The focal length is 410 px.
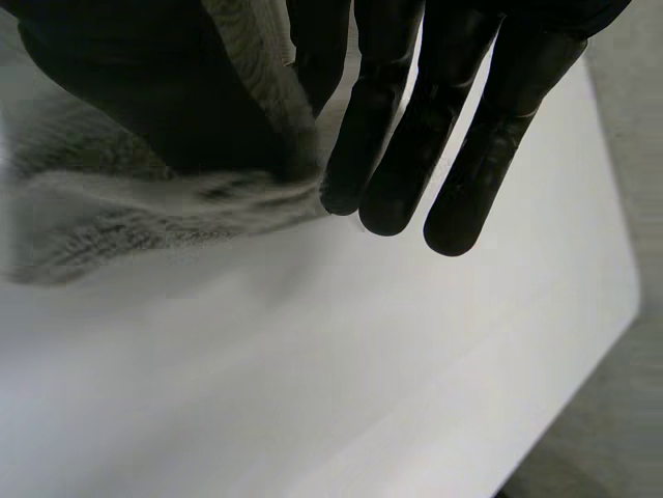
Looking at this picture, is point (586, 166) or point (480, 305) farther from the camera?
point (586, 166)

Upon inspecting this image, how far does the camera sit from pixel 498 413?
0.379 metres

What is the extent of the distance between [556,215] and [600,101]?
0.773 feet

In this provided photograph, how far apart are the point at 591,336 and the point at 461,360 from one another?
0.827 ft

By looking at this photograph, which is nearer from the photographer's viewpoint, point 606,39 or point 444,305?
point 444,305

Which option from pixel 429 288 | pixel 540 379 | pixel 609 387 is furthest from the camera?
pixel 609 387

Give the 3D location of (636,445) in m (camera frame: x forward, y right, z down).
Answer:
(0.683, 0.521, 0.337)

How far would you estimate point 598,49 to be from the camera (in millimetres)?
561

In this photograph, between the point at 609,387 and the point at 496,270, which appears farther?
the point at 609,387

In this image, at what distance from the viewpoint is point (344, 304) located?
285mm

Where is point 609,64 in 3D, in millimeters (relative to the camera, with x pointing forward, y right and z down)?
(557, 389, -249)

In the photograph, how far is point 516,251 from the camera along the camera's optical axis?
415 millimetres

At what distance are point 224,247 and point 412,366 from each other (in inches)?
7.00

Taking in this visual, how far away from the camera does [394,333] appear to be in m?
0.309

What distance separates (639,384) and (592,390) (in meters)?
0.081

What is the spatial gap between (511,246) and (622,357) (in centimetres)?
42.6

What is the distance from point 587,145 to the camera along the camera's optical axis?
0.541 metres

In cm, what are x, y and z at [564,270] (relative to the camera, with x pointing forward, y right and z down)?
(47.1, 27.4, 2.9)

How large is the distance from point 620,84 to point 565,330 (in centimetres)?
35.7

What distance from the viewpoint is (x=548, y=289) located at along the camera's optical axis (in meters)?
0.446

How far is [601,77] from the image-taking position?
568 millimetres

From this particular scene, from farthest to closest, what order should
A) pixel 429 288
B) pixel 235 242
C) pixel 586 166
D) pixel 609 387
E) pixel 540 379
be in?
pixel 609 387 > pixel 586 166 > pixel 540 379 > pixel 429 288 > pixel 235 242

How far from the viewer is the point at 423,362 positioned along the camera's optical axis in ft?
1.068
